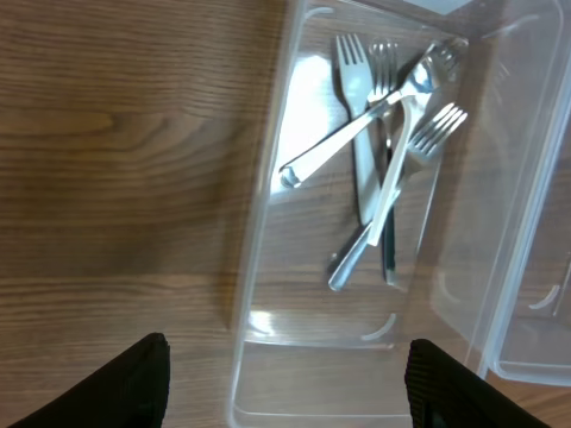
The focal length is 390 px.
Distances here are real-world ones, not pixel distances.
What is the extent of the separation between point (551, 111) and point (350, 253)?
23.9 cm

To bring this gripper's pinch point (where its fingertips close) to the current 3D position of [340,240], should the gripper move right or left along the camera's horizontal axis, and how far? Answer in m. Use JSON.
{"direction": "right", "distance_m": 0.049}

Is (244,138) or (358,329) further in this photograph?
(358,329)

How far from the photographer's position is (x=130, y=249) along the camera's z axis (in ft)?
0.995

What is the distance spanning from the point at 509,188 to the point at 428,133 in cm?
10.7

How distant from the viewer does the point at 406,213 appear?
0.352 m

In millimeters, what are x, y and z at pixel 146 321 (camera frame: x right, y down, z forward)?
(-114, 88, 317)

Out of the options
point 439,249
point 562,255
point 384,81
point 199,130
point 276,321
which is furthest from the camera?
point 562,255

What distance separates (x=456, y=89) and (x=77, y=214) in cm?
32.9

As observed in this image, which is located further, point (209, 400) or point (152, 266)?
point (209, 400)

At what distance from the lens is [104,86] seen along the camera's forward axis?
0.277 metres

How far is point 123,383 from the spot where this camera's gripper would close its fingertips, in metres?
0.039

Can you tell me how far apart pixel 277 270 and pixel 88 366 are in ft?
0.566

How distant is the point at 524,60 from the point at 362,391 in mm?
349

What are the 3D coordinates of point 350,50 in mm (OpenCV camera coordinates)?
(52, -132, 310)

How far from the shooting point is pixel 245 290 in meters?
0.332

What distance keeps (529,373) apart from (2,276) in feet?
1.333

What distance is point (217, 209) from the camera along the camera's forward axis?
0.312 meters

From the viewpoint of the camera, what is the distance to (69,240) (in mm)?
292

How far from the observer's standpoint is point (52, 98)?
0.891ft

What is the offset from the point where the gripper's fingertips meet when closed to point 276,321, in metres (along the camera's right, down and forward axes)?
(-0.008, 0.062, 0.249)

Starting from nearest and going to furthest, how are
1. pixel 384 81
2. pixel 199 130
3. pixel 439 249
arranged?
pixel 199 130 < pixel 384 81 < pixel 439 249

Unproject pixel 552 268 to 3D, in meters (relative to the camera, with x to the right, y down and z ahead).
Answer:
(0.285, 0.058, 0.404)

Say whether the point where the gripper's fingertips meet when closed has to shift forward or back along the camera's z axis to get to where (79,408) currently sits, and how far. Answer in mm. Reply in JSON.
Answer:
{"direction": "back", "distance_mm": 35}

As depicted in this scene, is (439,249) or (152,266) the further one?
(439,249)

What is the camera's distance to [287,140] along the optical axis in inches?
12.37

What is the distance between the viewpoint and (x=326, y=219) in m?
0.335
